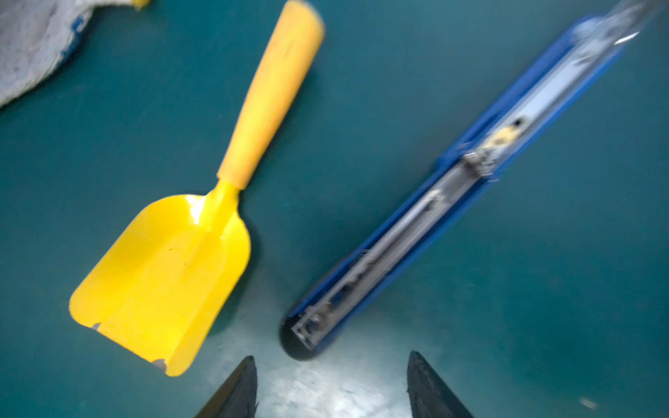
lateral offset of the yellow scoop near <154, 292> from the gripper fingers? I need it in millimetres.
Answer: Left: 96 millimetres
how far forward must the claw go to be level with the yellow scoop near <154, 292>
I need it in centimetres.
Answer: 3.8 centimetres
